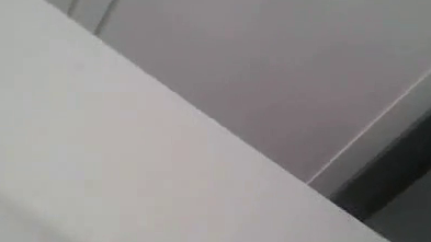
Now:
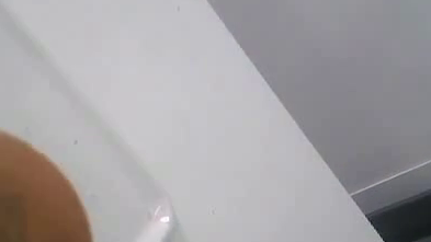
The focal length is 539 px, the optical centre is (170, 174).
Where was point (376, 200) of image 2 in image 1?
[336, 178]
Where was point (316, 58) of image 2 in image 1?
[226, 64]
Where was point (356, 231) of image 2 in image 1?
[316, 216]
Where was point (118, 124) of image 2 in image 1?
[18, 195]
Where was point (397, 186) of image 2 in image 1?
[349, 157]
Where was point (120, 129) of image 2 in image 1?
[21, 201]
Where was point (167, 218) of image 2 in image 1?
out of view
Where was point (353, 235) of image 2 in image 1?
[314, 221]
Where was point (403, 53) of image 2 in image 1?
[303, 31]
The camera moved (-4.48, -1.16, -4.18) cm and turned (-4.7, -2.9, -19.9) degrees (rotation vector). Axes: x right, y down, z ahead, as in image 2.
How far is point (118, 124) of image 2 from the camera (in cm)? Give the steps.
Same point in image 1: (18, 195)
Lens distortion: small
With the camera's turn undone = (18, 195) rotated by (4.7, 2.9, 19.9) degrees = (55, 104)
Disparity in x = 55 - 118 = -63 px
Pixels from centre = 55 - 170 = -115 px
Depth = (focal length * move right - pixels from centre * move ahead) / disparity = (539 * (-4.48) - (-115) * (-4.18)) / (-63) = (-2414.72 - 480.7) / (-63) = -2895.42 / (-63) = 46.0 cm
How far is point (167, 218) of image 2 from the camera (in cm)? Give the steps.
Same point in image 1: out of view, so can't triangulate
Estimated depth ~ 44.8 cm
